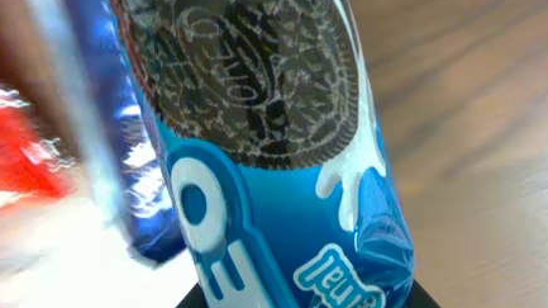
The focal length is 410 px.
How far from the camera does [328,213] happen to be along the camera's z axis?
0.07 meters

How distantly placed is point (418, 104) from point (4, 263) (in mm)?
186

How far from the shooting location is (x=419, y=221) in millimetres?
187

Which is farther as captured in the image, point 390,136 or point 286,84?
point 390,136

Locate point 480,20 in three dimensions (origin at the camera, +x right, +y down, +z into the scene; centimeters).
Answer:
(8.6, -5.5, 16.6)

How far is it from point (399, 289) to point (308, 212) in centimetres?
2.4

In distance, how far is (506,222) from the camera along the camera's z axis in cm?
19.1

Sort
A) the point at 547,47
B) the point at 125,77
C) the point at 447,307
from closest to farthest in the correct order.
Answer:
the point at 125,77
the point at 547,47
the point at 447,307

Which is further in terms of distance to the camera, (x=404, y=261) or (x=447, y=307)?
(x=447, y=307)

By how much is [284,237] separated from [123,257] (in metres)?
0.13

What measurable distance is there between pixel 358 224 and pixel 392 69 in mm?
110

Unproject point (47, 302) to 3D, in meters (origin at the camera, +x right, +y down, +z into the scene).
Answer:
(-0.098, 0.064, 0.182)

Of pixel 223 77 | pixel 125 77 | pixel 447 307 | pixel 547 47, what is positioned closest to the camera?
pixel 223 77

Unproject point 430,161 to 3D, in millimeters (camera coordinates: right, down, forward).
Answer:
(70, 3, 180)

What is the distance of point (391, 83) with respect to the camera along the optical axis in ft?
0.56

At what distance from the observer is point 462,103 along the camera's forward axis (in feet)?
0.57

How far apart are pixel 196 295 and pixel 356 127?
46 mm

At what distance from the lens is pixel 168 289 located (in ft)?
0.61

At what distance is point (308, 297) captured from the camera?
74mm

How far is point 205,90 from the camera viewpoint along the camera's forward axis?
7.1 centimetres

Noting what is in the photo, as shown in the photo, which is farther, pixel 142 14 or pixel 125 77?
pixel 125 77

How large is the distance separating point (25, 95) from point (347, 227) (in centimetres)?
14.1

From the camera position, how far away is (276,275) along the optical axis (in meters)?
0.07
